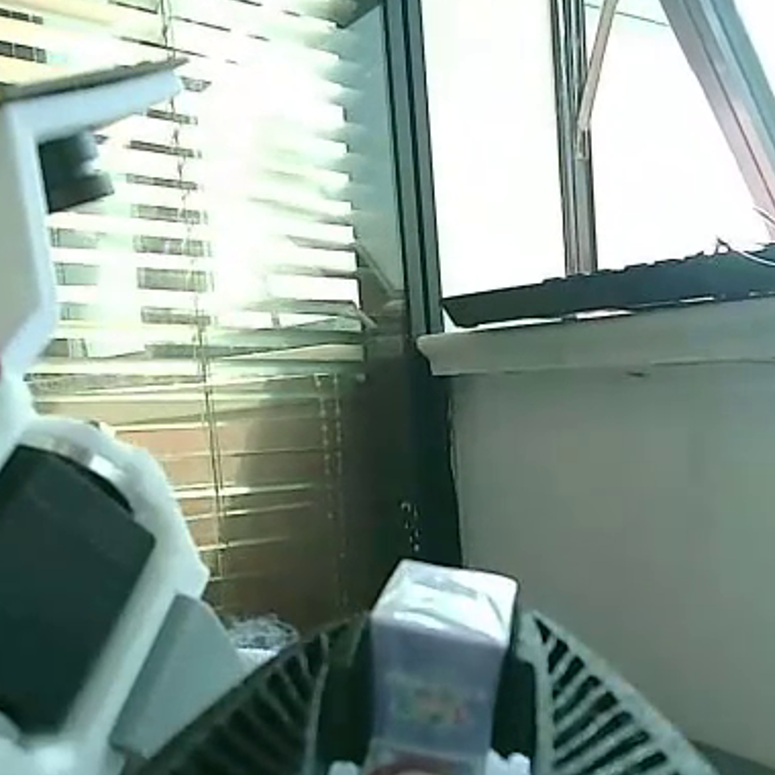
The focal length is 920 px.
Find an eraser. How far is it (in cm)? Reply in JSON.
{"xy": [427, 739], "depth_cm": 12.0}
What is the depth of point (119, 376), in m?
0.647
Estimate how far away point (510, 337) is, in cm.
62.9
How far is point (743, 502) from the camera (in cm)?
53.3
